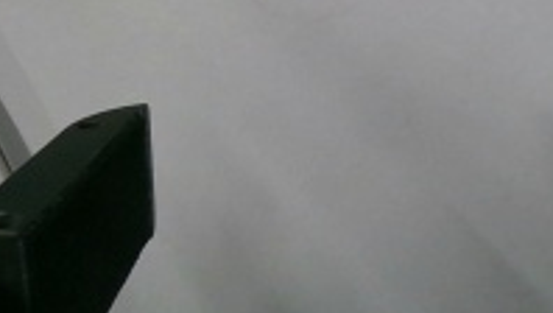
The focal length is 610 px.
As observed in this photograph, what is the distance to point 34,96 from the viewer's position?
15.8cm

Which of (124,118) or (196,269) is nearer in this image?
(124,118)

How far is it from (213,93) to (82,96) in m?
0.03

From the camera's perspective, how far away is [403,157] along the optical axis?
13.5 centimetres

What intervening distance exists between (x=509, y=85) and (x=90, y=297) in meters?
0.11

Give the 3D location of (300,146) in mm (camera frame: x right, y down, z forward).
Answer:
(6, -2, 140)

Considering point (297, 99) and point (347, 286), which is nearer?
point (347, 286)

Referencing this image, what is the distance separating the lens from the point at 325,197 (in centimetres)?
13.3

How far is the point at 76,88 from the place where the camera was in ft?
0.52

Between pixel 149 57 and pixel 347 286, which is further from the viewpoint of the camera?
pixel 149 57

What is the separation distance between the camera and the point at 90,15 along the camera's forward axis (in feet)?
0.56

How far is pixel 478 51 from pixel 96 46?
0.10 metres

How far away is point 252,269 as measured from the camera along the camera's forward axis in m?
0.13

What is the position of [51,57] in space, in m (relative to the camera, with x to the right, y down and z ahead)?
(-0.059, -0.027, 0.163)

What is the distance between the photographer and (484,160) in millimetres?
133

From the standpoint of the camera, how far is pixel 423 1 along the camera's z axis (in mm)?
157

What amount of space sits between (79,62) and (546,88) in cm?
11.8

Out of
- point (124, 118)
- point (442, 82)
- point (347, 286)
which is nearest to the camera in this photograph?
point (124, 118)

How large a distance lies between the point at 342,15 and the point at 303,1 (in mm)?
12

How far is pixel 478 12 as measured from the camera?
15.4 cm

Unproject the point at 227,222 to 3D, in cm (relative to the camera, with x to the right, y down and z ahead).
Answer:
(-1.0, 1.4, 13.3)

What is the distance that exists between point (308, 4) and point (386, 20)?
0.072 ft

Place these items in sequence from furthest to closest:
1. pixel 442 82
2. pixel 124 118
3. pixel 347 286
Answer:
pixel 442 82 → pixel 347 286 → pixel 124 118
